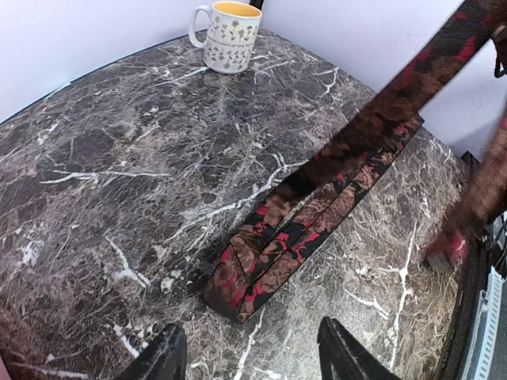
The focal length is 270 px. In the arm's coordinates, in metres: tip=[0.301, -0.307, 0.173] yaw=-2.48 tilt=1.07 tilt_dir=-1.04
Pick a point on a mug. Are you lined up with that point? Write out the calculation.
Mug: pixel (234, 21)
Going straight down, the gripper lands at: (213, 351)
Error right in the image ≈ -0.010 m (measured parallel to the ground, though from here the point appears right of the landing spot)
Error up in the image ≈ 0.431 m
Image right, in the arm's axes = (cos(yaw), sin(yaw)) = (cos(-2.48), sin(-2.48)) = (-0.789, -0.614)
Image up, in the arm's axes = (-sin(yaw), cos(yaw)) = (0.614, -0.789)
Move = error right · image right + error up · image up = -0.010 · (-0.789, -0.614) + 0.431 · (0.614, -0.789) = (0.273, -0.334) m
Target = tip + move = (0.301, -0.307) + (0.273, -0.334) = (0.574, -0.641) m
Distance to move = √(0.273² + (-0.334)²) = 0.431 m
Lined up (within 0.02 m)? 0.431 ≥ 0.02, so no
